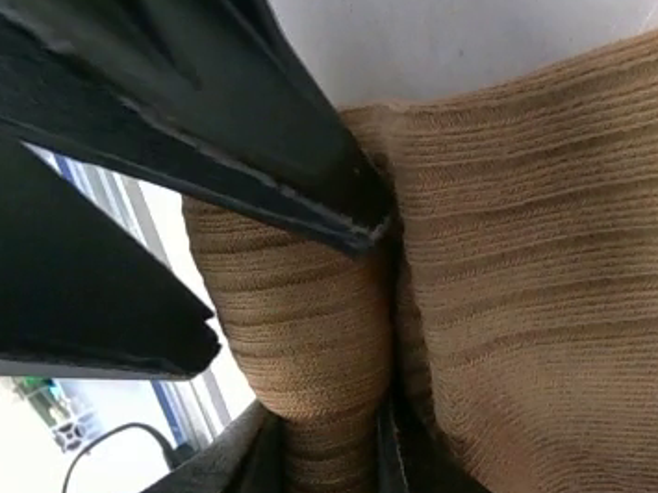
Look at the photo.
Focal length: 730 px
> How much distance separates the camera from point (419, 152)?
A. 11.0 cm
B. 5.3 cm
A
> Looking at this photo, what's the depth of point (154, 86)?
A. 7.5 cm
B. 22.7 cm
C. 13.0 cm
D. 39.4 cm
A
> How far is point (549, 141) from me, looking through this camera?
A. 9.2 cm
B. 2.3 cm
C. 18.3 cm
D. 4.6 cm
A
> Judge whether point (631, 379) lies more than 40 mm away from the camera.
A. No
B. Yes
B
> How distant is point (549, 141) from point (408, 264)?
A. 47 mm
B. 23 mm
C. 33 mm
C
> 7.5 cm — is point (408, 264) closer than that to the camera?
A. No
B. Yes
A
